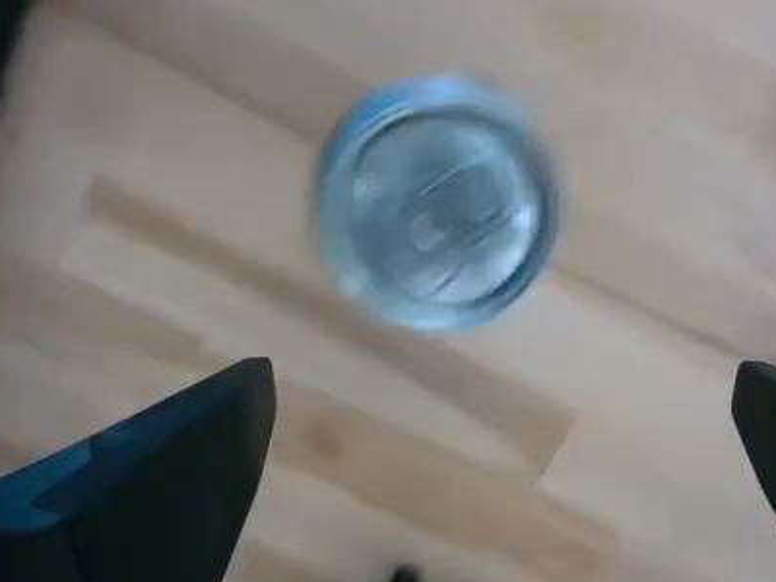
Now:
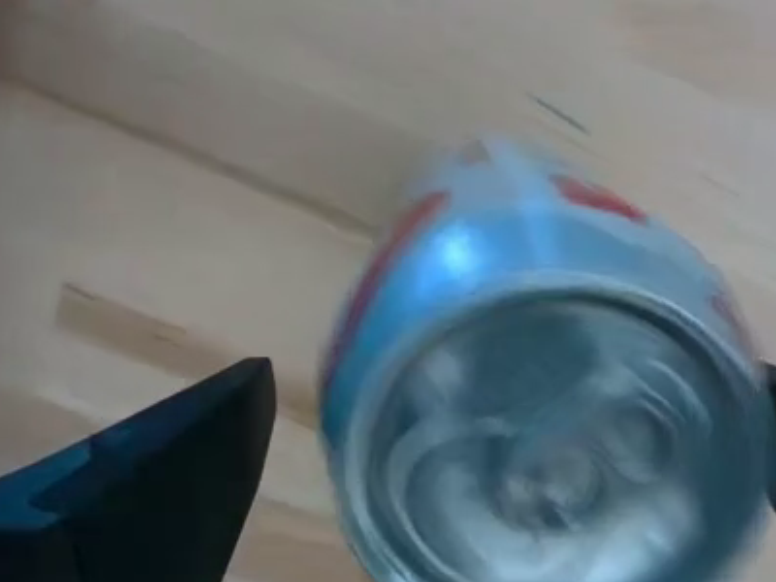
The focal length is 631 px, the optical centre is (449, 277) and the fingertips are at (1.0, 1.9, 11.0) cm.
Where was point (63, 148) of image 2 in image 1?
[108, 71]
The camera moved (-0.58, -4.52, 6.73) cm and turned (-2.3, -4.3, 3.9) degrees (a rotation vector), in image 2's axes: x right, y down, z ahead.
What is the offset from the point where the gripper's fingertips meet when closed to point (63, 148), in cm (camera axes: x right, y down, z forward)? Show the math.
Same point in image 1: (108, 71)
Lens distortion: small
Without the rotation = (108, 71) rotated by (2.3, 4.3, -3.9) degrees = (149, 73)
Shift in x = 149 − 63 = 86 px
Pixels from centre = 149 − 449 = -300 px
Depth = (focal length × move right − pixels from centre × move ahead) / shift = (631 × (-0.58) − (-300) × 6.73) / 86 = (-365.98 − (-2019)) / 86 = 1653.02 / 86 = 19.2 cm
Right of the camera ≈ -11.9 cm
Down from the camera ≈ -4.0 cm
Offset = (right, down, depth) − fingertips = (-11.9, -4.0, 19.2) − (1.0, 1.9, 11.0) = (-12.9, -5.9, 8.2) cm
If I closed now, would that point be between the fingertips? no
